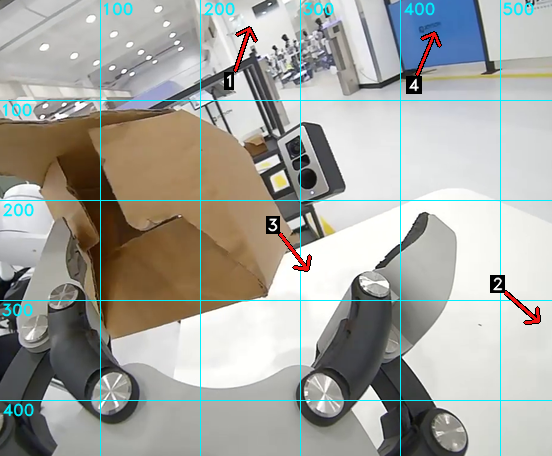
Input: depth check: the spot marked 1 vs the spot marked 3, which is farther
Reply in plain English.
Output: The spot marked 1 is more distant.
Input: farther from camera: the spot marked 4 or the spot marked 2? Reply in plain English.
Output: The spot marked 4 is further away.
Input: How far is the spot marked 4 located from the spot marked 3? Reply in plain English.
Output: It's about 4.16m.
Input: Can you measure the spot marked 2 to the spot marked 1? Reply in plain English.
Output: Estimated: 6.05m.
